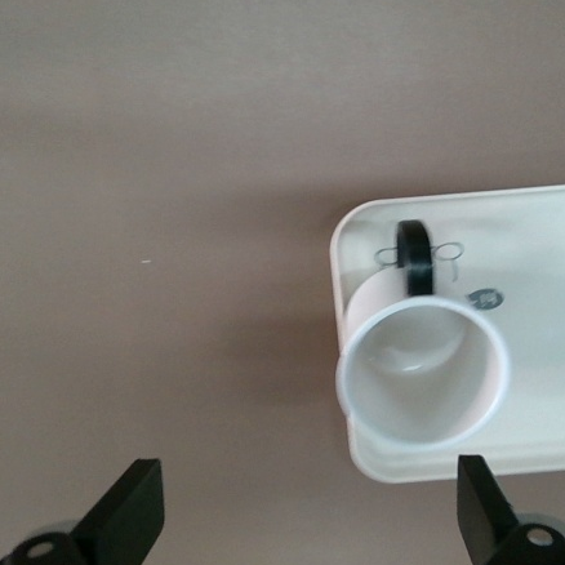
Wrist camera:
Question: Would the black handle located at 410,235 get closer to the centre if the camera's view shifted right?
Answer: yes

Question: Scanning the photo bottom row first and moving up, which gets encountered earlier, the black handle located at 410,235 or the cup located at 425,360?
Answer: the cup

